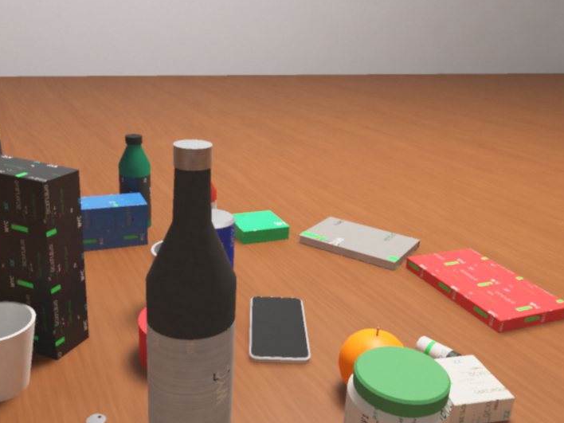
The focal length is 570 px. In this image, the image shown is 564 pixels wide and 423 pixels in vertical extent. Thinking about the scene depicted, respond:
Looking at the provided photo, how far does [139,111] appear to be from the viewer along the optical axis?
2159 mm

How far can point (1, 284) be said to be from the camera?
662mm

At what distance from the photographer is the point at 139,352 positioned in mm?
693

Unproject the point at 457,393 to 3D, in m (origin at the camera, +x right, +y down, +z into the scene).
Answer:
(0.185, 0.193, 0.611)

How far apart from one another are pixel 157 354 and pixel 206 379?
1.81 inches

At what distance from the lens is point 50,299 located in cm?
63.9

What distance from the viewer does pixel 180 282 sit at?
0.446m

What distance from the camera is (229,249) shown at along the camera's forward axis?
83.1 centimetres

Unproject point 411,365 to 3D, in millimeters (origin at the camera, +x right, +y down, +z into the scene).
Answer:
(100, 119, 445)

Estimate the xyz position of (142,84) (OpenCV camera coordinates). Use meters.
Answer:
(-0.694, -0.636, 2.841)

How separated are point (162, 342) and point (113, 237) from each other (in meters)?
0.540

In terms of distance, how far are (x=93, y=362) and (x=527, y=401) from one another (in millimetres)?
500

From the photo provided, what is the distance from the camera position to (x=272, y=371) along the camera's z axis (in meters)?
0.675

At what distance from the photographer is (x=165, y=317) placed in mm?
454

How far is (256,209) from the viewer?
1.205 meters

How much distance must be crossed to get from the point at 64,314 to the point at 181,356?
26.4 cm
